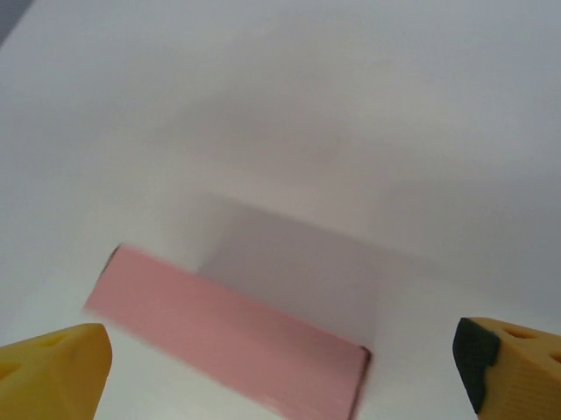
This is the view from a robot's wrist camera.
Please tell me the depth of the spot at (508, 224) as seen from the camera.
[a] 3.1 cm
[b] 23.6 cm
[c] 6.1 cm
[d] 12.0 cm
[b] 23.6 cm
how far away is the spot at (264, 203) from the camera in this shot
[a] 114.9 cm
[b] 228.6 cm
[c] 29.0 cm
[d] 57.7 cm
[c] 29.0 cm
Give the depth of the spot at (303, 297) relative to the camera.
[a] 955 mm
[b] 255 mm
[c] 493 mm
[b] 255 mm
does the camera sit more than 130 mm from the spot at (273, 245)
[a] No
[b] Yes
[b] Yes
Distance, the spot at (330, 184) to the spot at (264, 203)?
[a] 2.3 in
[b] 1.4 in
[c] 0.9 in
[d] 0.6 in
[a] 2.3 in
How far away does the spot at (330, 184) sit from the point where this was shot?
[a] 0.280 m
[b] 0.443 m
[a] 0.280 m
